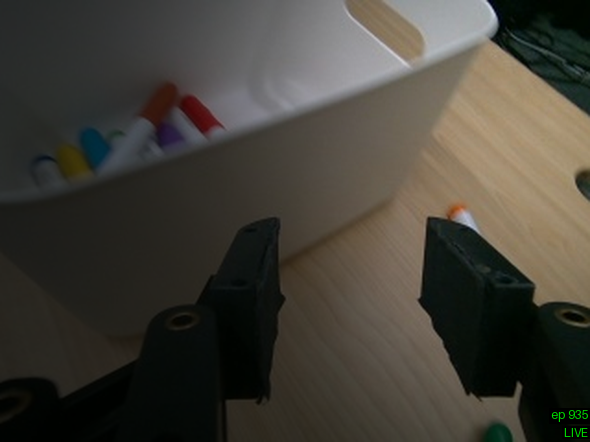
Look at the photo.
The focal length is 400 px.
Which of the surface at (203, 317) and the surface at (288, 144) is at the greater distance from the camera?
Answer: surface at (288, 144)
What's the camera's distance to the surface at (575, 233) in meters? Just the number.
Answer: 0.321
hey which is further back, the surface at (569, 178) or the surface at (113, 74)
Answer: surface at (569, 178)
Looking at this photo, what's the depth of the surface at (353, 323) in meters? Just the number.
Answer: 0.259
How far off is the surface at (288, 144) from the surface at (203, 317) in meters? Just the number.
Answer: 0.101
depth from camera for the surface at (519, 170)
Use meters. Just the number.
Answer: 0.354
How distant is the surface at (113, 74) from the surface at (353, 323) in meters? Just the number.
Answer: 0.238
